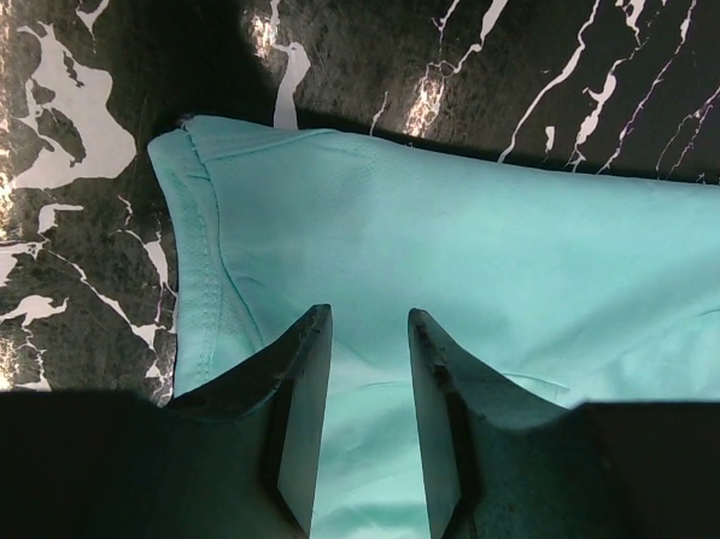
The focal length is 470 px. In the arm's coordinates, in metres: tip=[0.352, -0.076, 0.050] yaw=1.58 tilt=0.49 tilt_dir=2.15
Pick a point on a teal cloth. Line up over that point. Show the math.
Teal cloth: at (597, 288)
Spot straight below the gripper: (330, 257)
Error right in the image: about 0.152 m
Error up in the image: about -0.060 m
Image right, in the arm's axes = (cos(yaw), sin(yaw)) = (cos(1.58), sin(1.58)) = (-0.009, 1.000)
Image up, in the arm's axes = (-sin(yaw), cos(yaw)) = (-1.000, -0.009)
Move = error right * image right + error up * image up = 0.152 * (-0.009, 1.000) + (-0.060) * (-1.000, -0.009) = (0.059, 0.153) m
New position = tip + move = (0.352, -0.076) + (0.059, 0.153) = (0.411, 0.077) m
Length of the move = sqrt(0.059^2 + 0.153^2) = 0.164 m
Already lined up (within 0.02 m)? 0.164 >= 0.02, so no
